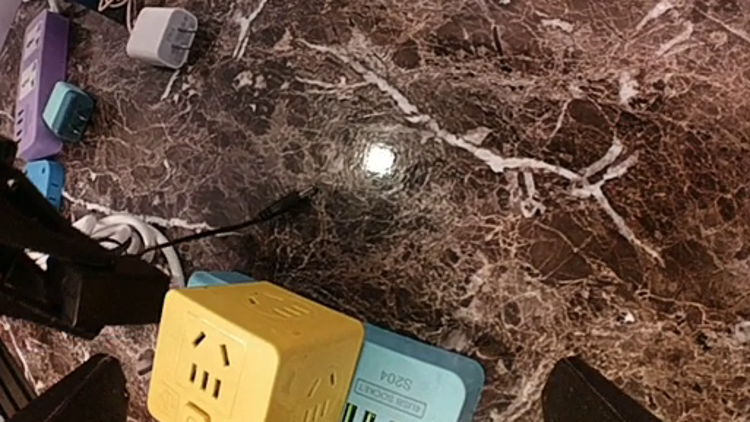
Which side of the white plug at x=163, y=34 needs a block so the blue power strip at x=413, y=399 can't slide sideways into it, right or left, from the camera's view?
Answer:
right
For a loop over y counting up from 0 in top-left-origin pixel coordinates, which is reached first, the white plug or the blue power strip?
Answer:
the white plug
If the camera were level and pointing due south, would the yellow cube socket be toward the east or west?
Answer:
east
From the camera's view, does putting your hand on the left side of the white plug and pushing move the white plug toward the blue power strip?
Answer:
yes
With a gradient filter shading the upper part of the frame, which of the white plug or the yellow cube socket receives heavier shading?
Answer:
the white plug
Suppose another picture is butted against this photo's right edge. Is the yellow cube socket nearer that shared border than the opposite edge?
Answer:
no
